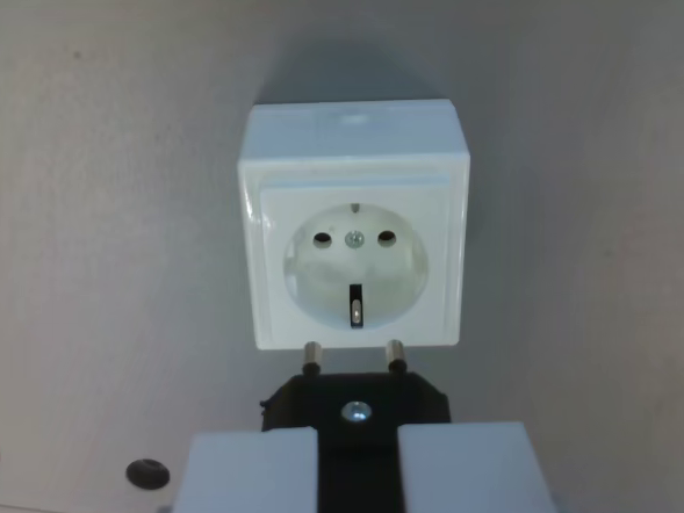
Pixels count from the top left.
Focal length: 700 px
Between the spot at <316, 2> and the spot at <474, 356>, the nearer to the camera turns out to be the spot at <316, 2>.
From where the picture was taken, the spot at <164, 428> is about 0.287 m away.
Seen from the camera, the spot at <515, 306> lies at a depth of 0.259 m.
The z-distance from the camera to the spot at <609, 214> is 0.241 m.
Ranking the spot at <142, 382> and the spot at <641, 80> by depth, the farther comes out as the spot at <142, 382>.
